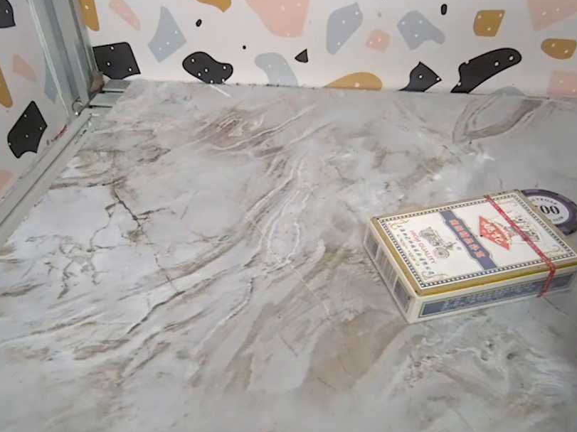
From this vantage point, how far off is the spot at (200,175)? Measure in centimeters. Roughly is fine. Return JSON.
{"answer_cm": 35}
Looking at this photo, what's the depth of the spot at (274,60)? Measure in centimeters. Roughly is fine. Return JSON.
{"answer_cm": 43}
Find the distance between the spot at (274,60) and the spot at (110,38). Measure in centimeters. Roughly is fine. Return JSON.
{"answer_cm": 14}
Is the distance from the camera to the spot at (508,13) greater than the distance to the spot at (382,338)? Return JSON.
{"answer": true}
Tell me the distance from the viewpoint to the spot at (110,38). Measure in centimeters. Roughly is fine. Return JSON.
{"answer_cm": 43}
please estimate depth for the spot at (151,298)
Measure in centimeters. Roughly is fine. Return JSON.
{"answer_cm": 25}
